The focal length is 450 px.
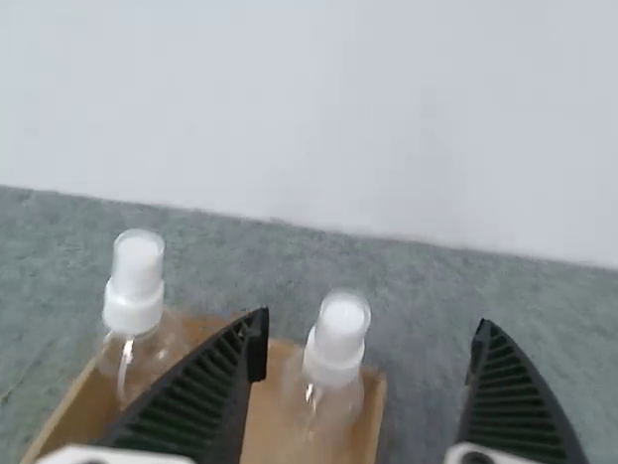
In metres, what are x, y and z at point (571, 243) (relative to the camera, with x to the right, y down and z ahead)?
(0.264, 0.012, 0.446)

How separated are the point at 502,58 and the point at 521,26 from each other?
0.075 feet

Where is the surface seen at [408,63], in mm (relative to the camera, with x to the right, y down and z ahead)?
(72, -123, 326)

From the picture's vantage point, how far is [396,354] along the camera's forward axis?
353 millimetres

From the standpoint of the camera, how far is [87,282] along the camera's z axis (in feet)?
1.191

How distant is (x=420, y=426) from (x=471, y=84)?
25.3 cm

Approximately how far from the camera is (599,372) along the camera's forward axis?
1.192 feet

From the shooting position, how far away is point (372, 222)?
0.448 m

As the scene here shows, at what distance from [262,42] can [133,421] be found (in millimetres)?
294

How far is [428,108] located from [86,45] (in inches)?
10.32

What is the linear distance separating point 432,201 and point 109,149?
0.301m

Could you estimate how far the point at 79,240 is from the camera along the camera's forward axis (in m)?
0.392

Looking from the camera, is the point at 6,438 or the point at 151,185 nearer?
the point at 6,438

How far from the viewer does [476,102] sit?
1.128ft

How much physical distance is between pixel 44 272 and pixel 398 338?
29.0 centimetres

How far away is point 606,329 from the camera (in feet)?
1.287

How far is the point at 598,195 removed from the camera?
1.324 ft

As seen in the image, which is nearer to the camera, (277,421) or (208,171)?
(277,421)

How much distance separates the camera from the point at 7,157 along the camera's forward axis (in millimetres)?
426

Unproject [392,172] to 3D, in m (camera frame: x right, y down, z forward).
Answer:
(0.075, -0.054, 0.400)

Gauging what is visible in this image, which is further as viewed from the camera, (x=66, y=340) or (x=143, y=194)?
(x=143, y=194)
